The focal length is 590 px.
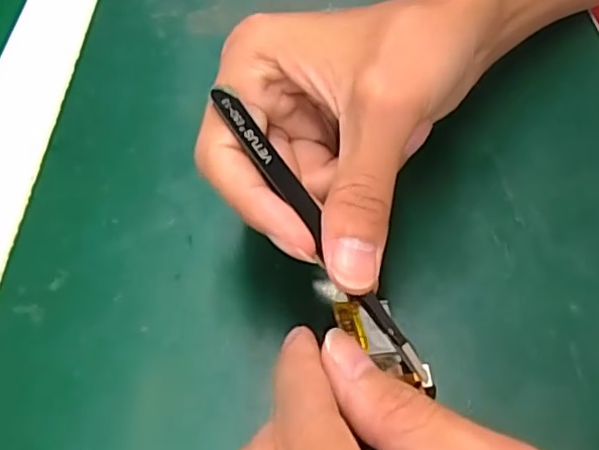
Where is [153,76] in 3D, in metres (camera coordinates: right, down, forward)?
(-0.076, -0.080, 0.315)

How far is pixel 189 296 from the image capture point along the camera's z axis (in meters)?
0.247

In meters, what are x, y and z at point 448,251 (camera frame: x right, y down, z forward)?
(0.063, 0.011, 0.249)

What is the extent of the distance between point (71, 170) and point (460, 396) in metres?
0.197

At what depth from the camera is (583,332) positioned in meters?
0.225

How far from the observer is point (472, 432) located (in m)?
0.159

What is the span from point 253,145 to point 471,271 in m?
0.106

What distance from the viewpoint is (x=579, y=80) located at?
299 mm

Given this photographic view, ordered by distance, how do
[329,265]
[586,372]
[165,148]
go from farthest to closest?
[165,148], [586,372], [329,265]

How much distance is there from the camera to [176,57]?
0.322 m

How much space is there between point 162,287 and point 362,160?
10.5 cm

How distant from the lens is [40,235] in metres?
0.267

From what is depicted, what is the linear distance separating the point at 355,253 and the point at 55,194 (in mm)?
156

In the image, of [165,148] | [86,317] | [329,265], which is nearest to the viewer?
[329,265]

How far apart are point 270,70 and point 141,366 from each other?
0.118 m

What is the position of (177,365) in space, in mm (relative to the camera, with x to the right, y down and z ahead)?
(-43, 50, 232)

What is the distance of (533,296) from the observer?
0.235m

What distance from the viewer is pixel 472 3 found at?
0.222m

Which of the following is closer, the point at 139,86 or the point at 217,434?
the point at 217,434

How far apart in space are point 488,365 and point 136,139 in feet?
0.619

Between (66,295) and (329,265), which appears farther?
(66,295)

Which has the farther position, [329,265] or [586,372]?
[586,372]

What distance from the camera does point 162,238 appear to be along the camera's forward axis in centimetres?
26.2
